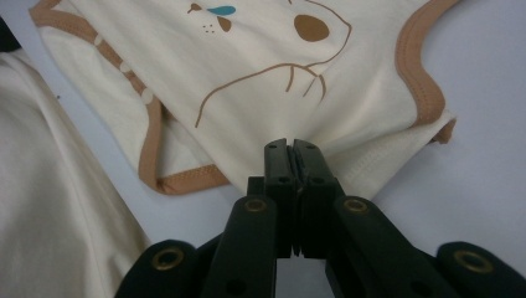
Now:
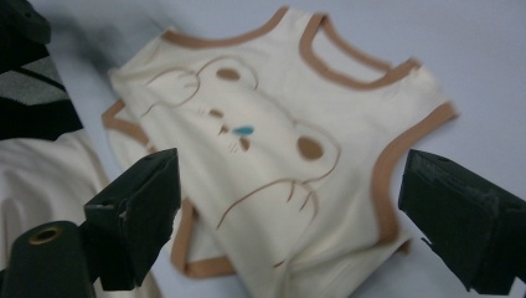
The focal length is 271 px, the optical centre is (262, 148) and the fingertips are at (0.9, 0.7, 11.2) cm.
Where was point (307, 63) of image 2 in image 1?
out of view
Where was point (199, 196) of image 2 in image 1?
[165, 88]
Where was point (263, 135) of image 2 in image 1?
[249, 14]
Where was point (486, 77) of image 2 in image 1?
out of view
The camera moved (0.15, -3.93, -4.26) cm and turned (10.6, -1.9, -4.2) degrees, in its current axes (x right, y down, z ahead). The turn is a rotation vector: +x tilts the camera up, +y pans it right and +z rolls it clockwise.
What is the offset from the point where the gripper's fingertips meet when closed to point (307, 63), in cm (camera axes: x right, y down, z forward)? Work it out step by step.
Same point in image 1: out of view, so can't triangulate
Depth ~ 26.8 cm
Right of the camera = (x - centre x) * depth / focal length = (307 - 262) * 26.8 / 271 = 4.5 cm
Down from the camera = (y - centre y) * depth / focal length = (63 - 148) * 26.8 / 271 = -8.4 cm
From the fingertips = (right, down, depth) - fingertips = (4.5, -8.4, 26.8) - (0.9, 0.7, 11.2) = (3.6, -9.1, 15.6) cm
Would closing now pinch that exact spot? no
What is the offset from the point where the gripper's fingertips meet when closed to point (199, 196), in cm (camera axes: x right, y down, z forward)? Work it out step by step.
Same point in image 1: (165, 88)
Lens distortion: small
Corrected for the turn = (165, 88) rotated by (-10.6, 1.9, 4.2) degrees = (180, 133)
Disparity in y = 133 - 196 = -63 px
Pixels from centre = 133 - 148 = -15 px
Depth = (focal length * move down - pixels from centre * move ahead) / disparity = (271 * (-3.93) - (-15) * (-4.26)) / (-63) = (-1065.03 - 63.9) / (-63) = -1128.93 / (-63) = 17.9 cm
Right of the camera = (x - centre x) * depth / focal length = (199 - 262) * 17.9 / 271 = -4.2 cm
Down from the camera = (y - centre y) * depth / focal length = (196 - 148) * 17.9 / 271 = 3.2 cm
From the fingertips = (right, down, depth) - fingertips = (-4.2, 3.2, 17.9) - (0.9, 0.7, 11.2) = (-5.1, 2.5, 6.7) cm
Would closing now pinch that exact spot? no
